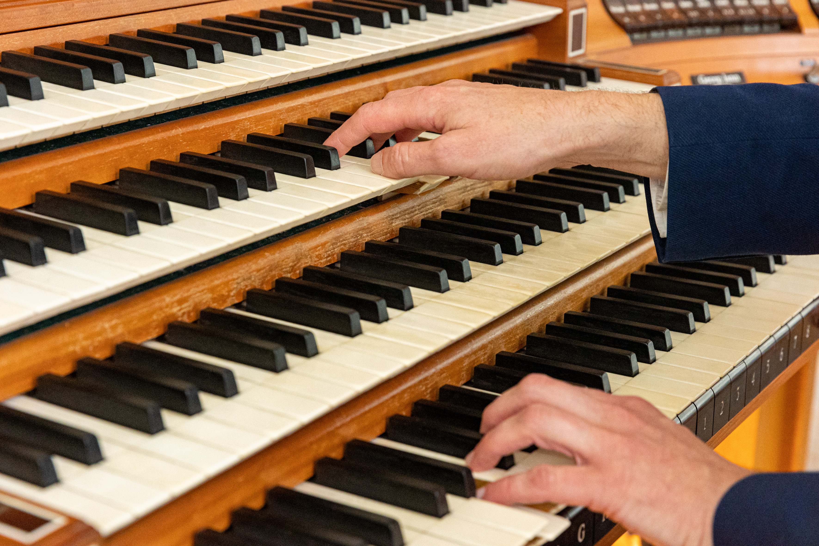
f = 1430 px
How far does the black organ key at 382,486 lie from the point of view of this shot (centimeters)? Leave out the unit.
76.9
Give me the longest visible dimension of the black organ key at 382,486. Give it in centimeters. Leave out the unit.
7.4
